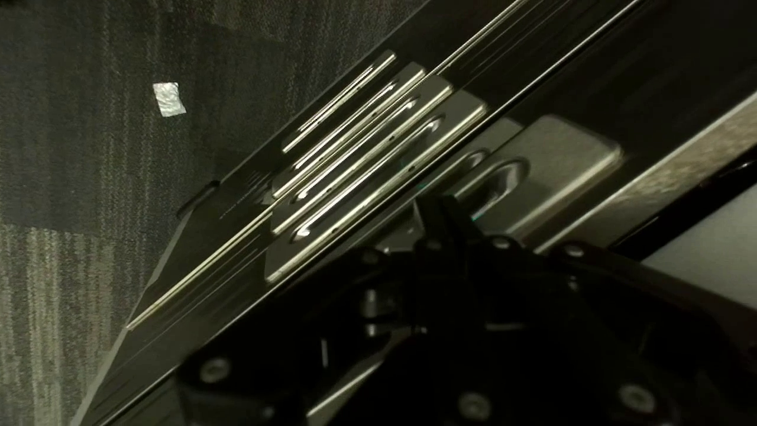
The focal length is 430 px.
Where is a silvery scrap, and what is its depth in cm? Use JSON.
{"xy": [169, 99], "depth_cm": 94.5}
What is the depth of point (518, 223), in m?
0.177
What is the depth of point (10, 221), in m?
1.013
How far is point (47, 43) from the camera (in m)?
0.862
